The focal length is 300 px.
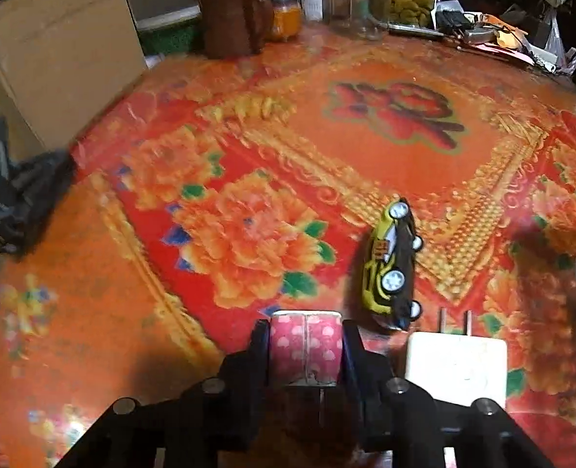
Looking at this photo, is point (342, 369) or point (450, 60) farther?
point (450, 60)

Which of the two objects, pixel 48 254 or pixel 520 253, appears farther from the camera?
pixel 48 254

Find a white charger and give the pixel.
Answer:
(456, 367)

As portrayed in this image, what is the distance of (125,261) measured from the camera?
0.566 ft

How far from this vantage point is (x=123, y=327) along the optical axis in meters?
0.146

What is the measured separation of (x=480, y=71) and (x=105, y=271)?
1.623 feet

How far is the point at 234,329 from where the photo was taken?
14.3cm

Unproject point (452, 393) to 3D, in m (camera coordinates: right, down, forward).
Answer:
(0.060, 0.058, 0.086)

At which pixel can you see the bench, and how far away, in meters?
(263, 149), 0.222 meters

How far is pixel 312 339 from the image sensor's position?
10.2 cm

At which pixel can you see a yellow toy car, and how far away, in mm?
(391,263), 118 mm

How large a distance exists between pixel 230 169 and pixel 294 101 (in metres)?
0.105

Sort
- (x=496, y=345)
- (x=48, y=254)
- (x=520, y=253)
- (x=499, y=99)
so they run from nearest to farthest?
(x=496, y=345) < (x=520, y=253) < (x=48, y=254) < (x=499, y=99)

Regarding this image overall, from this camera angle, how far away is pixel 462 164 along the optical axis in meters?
0.200

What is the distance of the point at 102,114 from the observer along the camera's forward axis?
0.305 metres

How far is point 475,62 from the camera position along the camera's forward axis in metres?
0.339

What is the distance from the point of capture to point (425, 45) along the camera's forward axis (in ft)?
1.210

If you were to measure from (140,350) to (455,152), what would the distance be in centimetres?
26.0

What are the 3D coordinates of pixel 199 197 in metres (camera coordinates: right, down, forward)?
(-0.061, -0.025, 0.198)

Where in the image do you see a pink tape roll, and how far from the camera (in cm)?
[305, 349], 9.9 cm

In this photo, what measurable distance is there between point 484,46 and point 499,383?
1.717 ft
